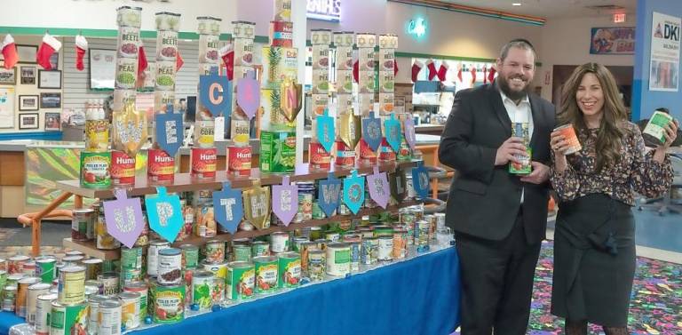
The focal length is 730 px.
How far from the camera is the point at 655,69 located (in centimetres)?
945

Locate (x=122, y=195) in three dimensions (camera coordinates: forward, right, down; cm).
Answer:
(266, -79, 10)

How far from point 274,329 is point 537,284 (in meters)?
3.83

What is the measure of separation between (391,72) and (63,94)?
8401 mm

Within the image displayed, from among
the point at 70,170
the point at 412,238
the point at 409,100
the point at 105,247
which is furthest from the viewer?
the point at 409,100

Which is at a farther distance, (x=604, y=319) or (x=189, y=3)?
(x=189, y=3)

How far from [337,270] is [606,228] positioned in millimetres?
1282

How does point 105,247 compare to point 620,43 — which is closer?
point 105,247

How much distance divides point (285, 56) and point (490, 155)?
1081 mm

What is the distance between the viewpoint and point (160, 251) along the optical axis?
272 centimetres

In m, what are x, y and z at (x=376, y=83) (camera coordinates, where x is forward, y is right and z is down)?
(4.02, 0.19, -0.46)

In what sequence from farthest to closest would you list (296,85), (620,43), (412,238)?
(620,43), (412,238), (296,85)

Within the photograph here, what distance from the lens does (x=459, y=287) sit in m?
3.99

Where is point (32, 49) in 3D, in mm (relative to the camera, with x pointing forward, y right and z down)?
(10883, -4594, -1758)

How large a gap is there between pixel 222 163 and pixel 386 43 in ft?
14.3

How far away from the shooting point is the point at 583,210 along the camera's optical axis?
348cm

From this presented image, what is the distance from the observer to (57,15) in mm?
9031

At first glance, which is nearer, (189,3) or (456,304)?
(456,304)

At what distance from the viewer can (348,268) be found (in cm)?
339

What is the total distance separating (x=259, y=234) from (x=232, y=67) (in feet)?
3.80

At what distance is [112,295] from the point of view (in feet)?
8.56

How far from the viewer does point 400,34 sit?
1480 cm

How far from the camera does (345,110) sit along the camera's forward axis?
12.5ft
